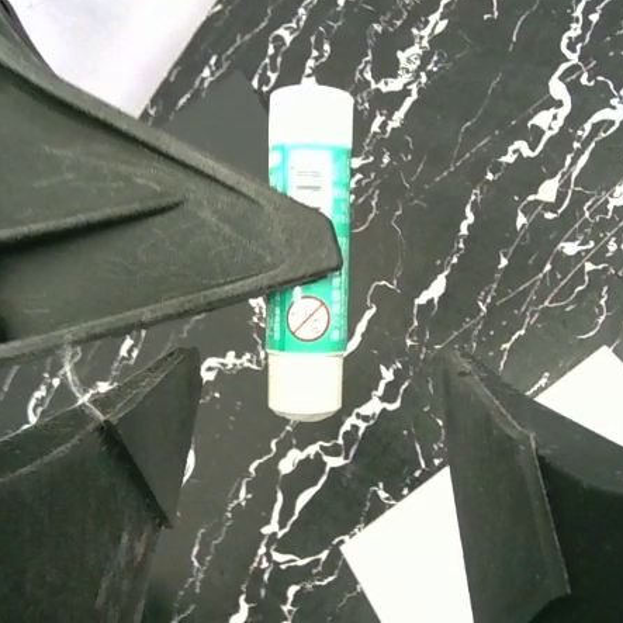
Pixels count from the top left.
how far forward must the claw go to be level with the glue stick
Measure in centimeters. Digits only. 3.7
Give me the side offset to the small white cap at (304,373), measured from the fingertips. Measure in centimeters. left 0.2
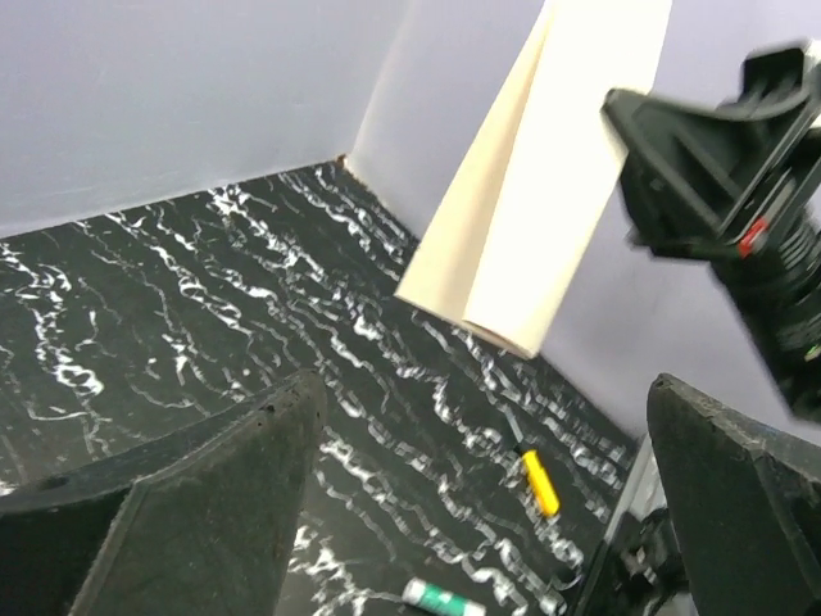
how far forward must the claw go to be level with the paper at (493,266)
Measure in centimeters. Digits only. 6.4
